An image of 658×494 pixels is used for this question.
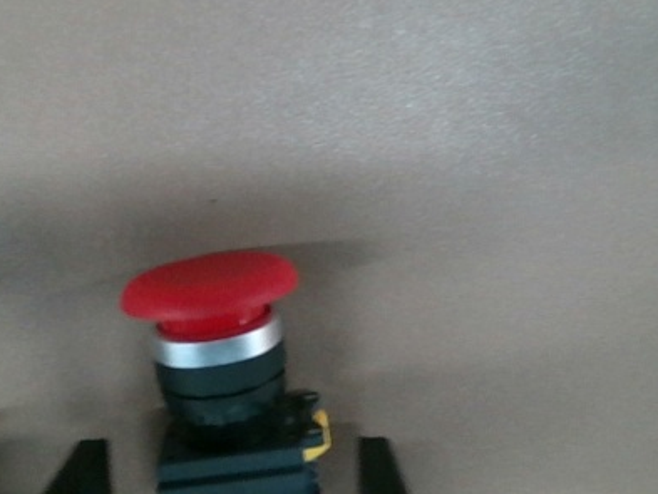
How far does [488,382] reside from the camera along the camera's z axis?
0.549ft

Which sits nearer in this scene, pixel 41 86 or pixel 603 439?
pixel 41 86

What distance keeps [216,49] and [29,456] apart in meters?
0.114

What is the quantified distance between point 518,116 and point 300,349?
78mm

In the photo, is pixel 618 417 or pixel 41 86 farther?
pixel 618 417

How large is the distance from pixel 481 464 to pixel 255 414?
0.209 feet

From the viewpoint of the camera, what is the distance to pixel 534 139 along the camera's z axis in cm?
16.0

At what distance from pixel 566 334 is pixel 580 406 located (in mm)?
19

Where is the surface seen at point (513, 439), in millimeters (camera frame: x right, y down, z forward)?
(46, 49, 170)

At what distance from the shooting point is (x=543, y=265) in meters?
0.164

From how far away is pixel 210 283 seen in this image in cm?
13.8

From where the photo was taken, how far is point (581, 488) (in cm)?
17.3

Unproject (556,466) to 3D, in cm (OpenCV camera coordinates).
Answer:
(5.8, 5.6, 17.1)

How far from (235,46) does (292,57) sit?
0.045 feet

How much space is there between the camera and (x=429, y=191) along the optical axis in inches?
6.28

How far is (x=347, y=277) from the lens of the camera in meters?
0.161

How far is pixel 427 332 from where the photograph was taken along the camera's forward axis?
0.540ft

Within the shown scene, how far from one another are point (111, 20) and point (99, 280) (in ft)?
0.206

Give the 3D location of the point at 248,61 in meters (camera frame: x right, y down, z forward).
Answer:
(-0.019, -0.044, 0.152)

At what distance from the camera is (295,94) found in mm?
154
